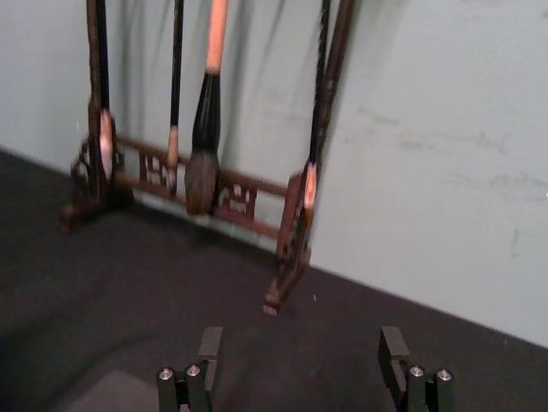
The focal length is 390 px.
Find the distance between pixel (x=467, y=49) and the camera.
Answer:
31.0cm
How far is pixel (x=432, y=279) located from pixel (x=467, y=115)?
Answer:
16.3cm
Need the farther of pixel (x=448, y=146) and pixel (x=539, y=2) from the camera.
Answer:
Pixel (x=448, y=146)
